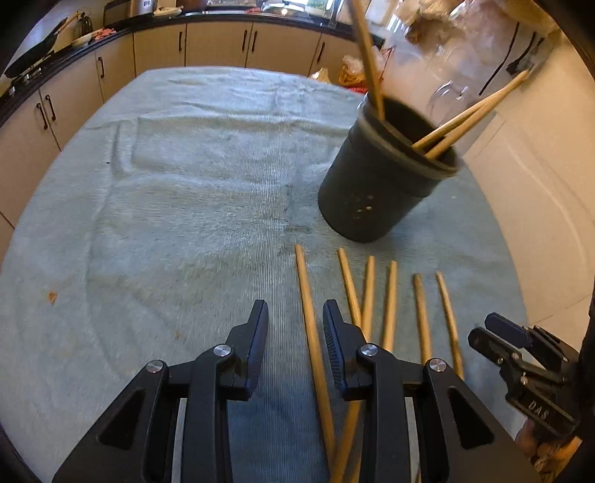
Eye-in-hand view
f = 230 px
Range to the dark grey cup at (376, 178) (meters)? About 0.135 meters.
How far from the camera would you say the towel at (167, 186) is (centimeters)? About 17.0 centimeters.
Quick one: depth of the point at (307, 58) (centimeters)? About 95.1 centimeters.
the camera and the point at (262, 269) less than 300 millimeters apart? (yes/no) Yes.
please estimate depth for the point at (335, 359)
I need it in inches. About 3.3 inches.
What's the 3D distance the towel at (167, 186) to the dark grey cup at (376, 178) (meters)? About 0.165 meters.
